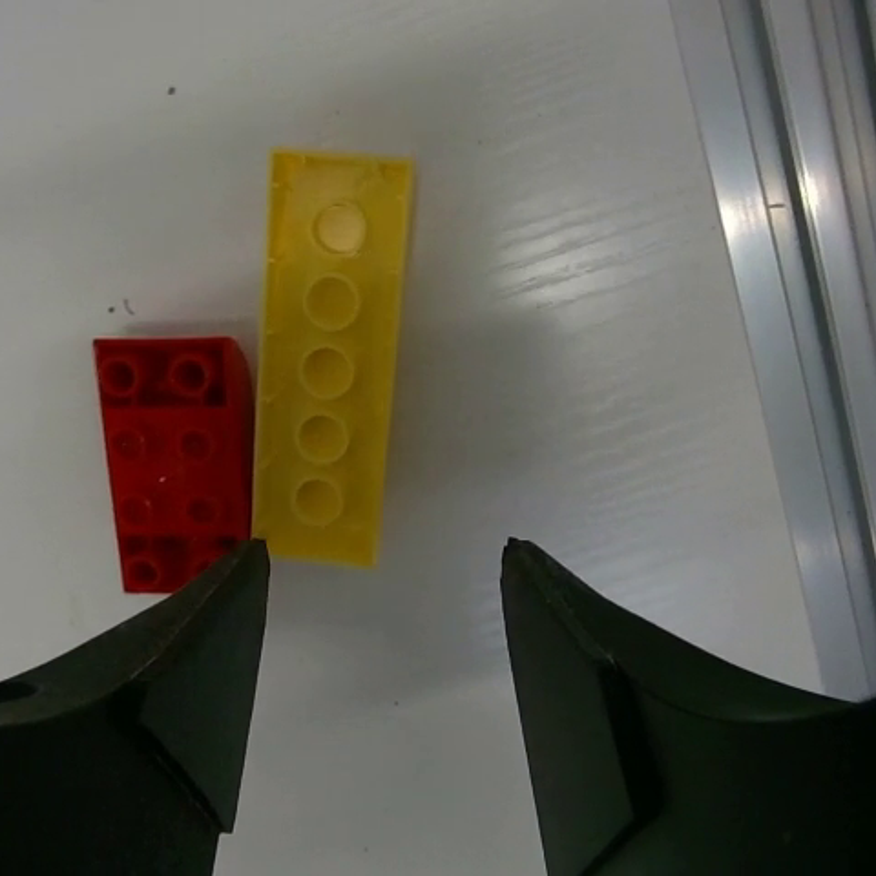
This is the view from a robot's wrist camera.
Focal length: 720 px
the red lego @ (174,393) approach depth from the jaw tips (cm)	3.7
the red lego @ (174,393) L/R of the gripper	left
forward reach from fingertips to the yellow lego @ (340,208) (cm)	6.0
hand lateral shift for the yellow lego @ (340,208) (cm; positive means right)	-0.9
